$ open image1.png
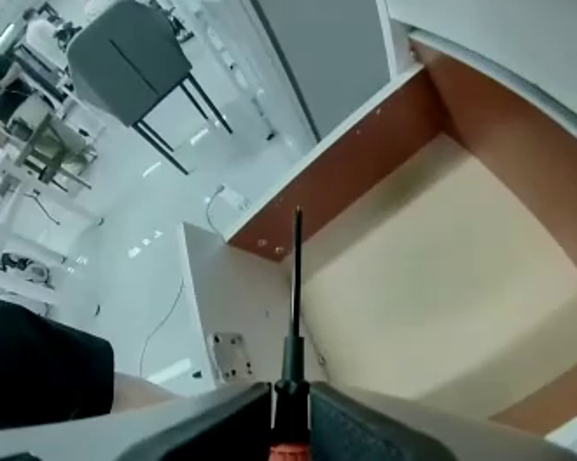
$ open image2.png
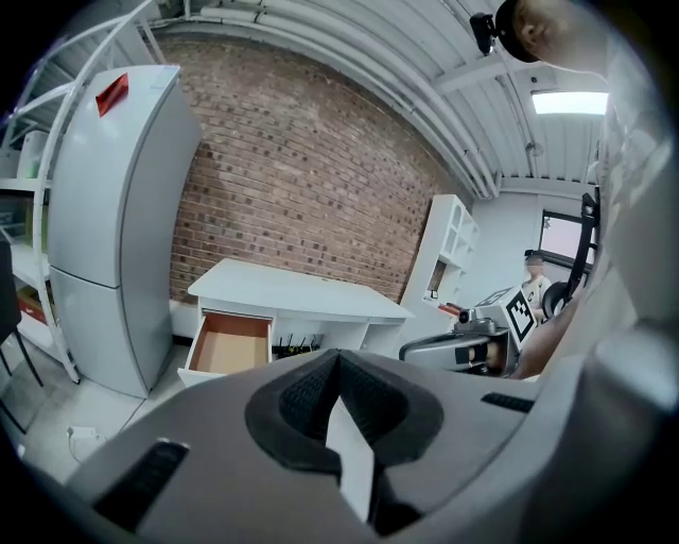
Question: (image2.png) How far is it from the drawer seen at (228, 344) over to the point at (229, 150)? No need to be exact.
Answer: 116 centimetres.

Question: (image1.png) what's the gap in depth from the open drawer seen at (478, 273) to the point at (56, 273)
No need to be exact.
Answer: 139 centimetres.

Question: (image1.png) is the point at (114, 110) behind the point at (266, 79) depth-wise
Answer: Yes.

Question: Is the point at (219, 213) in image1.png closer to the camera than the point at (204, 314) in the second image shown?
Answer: No.

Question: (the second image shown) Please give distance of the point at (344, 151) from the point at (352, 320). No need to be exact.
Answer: 126 centimetres.

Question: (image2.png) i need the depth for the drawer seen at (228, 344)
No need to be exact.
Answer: 58 centimetres.

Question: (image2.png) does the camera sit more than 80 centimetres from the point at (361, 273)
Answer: Yes.

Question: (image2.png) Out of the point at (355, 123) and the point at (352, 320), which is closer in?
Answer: The point at (352, 320).

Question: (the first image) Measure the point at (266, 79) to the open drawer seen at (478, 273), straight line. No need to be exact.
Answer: 57 centimetres.

